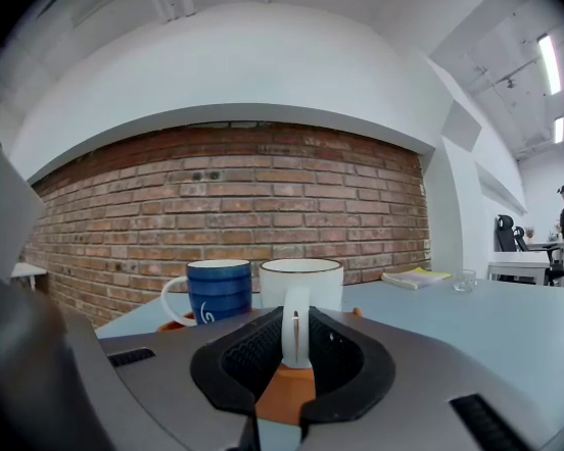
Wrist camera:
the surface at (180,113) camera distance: 0.468 m.
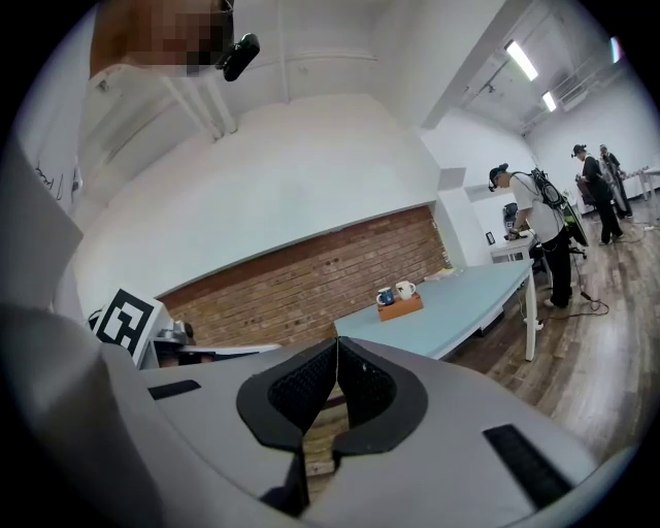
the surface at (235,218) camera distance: 1.043 m.
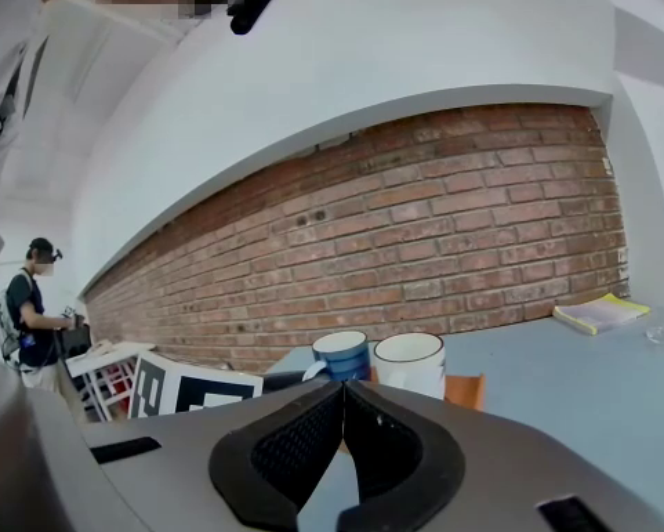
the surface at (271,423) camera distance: 0.059 m.
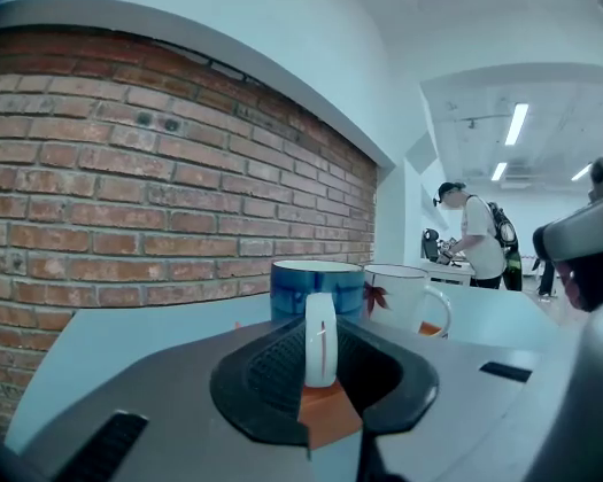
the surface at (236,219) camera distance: 0.469 m.
